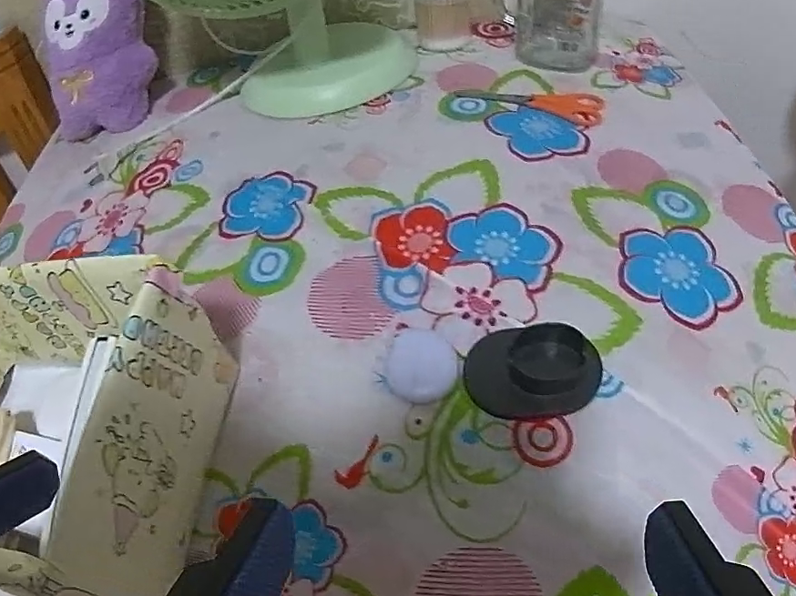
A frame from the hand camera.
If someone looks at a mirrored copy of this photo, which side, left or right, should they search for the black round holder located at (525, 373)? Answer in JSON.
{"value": "left"}
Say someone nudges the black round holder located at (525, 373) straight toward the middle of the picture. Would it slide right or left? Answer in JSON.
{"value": "left"}
